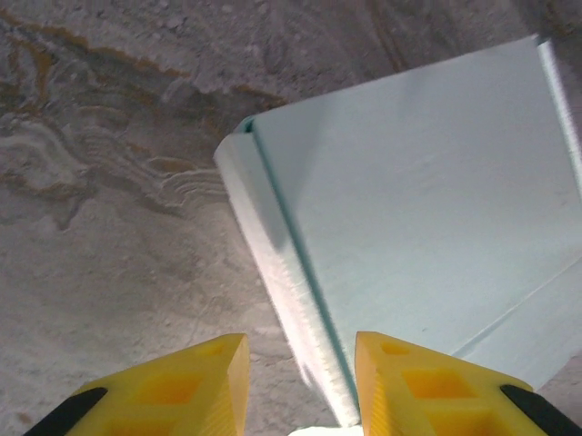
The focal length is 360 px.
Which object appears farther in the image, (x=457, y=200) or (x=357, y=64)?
(x=357, y=64)

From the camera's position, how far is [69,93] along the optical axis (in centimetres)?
12.2

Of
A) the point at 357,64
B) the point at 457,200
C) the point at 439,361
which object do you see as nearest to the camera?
the point at 439,361

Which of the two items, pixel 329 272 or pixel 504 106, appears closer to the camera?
pixel 329 272

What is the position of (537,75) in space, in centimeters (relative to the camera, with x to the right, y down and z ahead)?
(10.7, -6.3, 15.5)

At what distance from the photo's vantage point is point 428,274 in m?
0.128

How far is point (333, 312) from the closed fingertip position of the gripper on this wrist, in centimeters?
2.3

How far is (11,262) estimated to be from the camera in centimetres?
11.5

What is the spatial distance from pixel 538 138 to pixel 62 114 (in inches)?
7.44

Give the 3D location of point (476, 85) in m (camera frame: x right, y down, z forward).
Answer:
(0.072, -0.053, 0.140)

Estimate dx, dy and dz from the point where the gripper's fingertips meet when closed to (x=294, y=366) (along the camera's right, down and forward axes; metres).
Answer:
(-0.002, 0.028, 0.059)

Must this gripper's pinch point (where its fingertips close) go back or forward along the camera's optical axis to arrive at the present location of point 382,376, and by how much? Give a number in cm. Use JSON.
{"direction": "back", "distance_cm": 2.7}

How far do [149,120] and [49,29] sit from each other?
0.139 feet

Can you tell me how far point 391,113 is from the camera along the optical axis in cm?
12.3

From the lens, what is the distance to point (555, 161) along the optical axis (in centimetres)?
15.7

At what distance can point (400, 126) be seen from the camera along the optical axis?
125mm

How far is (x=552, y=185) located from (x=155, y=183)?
0.549 ft

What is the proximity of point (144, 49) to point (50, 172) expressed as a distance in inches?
2.20

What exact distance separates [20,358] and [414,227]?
139mm

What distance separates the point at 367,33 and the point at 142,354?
17.2cm

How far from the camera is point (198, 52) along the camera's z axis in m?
0.140

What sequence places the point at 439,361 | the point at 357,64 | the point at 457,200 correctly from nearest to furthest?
the point at 439,361
the point at 457,200
the point at 357,64

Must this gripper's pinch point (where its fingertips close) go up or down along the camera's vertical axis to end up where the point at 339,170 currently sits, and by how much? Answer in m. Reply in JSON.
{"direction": "up", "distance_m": 0.051}

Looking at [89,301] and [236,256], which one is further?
[236,256]

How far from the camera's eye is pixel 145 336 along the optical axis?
5.11 inches

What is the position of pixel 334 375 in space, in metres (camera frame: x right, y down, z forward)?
(0.012, 0.050, 0.112)

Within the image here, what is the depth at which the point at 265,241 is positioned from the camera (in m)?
0.112
